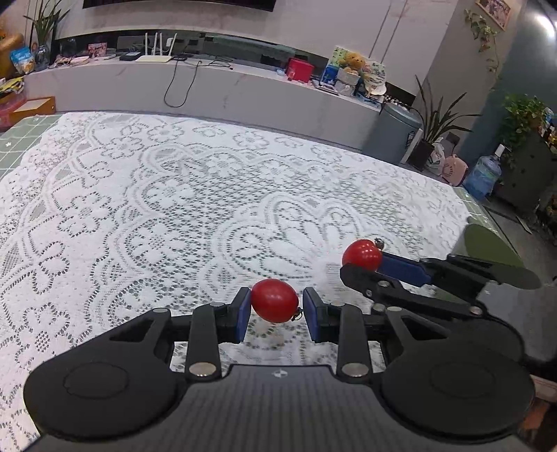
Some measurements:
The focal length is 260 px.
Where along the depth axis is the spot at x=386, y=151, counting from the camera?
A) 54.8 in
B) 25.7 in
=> A
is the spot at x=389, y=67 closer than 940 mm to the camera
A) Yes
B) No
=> B
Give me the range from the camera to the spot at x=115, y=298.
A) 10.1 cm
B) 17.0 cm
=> B
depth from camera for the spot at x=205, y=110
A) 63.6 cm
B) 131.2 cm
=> B
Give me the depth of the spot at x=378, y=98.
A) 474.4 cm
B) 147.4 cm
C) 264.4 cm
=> B
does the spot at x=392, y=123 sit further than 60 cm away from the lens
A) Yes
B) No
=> A
